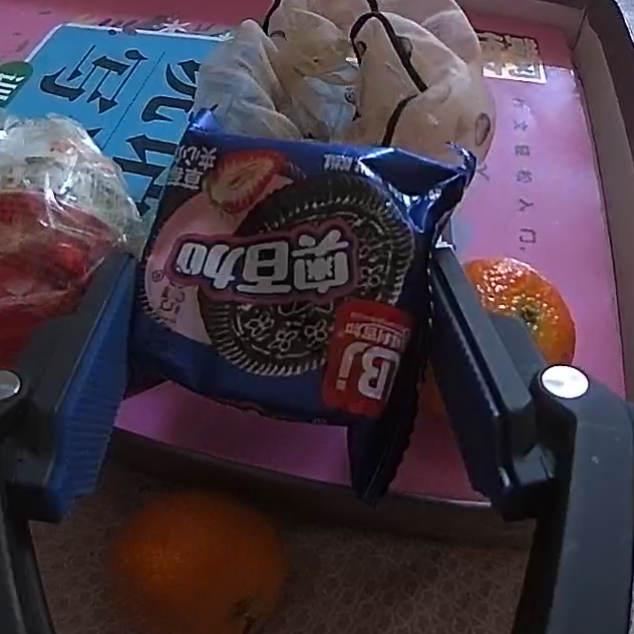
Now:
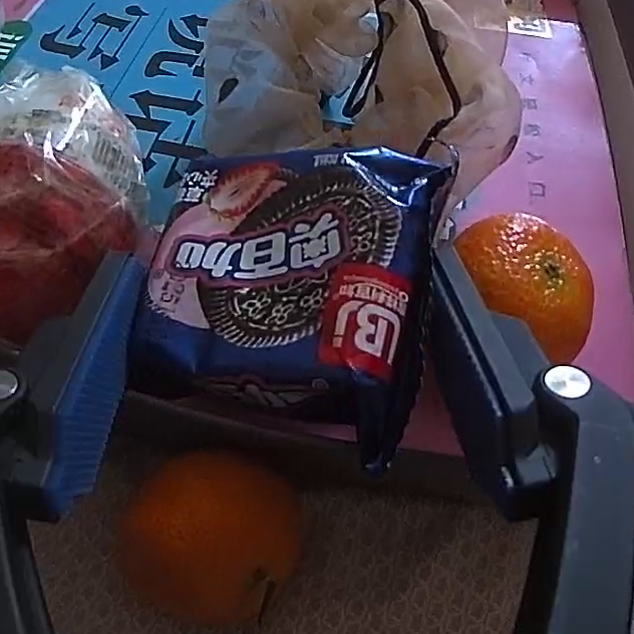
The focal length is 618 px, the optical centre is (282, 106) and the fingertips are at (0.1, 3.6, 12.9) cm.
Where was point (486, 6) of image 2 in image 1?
[476, 56]
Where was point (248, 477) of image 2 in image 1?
[235, 516]
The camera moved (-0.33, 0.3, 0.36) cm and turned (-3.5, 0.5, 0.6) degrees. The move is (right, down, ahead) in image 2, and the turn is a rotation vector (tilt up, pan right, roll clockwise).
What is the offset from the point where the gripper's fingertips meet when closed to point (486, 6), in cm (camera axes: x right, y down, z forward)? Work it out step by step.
In image 1: (476, 56)
Lens distortion: too large to triangulate
Depth ~ 16.6 cm
Right of the camera ~ 5.7 cm
Down from the camera ~ -2.8 cm
From the fingertips = (right, down, depth) - fingertips = (5.7, -2.8, 16.6) - (0.1, 3.6, 12.9) = (5.6, -6.4, 3.7) cm
Is that point where the fingertips would close? no
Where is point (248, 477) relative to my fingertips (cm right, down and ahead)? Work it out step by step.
In image 1: (235, 516)
Lens distortion: too large to triangulate
Depth ~ 10.1 cm
Right of the camera ~ -0.6 cm
Down from the camera ~ 7.0 cm
From the fingertips = (right, down, depth) - fingertips = (-0.6, 7.0, 10.1) - (0.1, 3.6, 12.9) = (-0.7, 3.4, -2.8) cm
Is that point where the fingertips would close? no
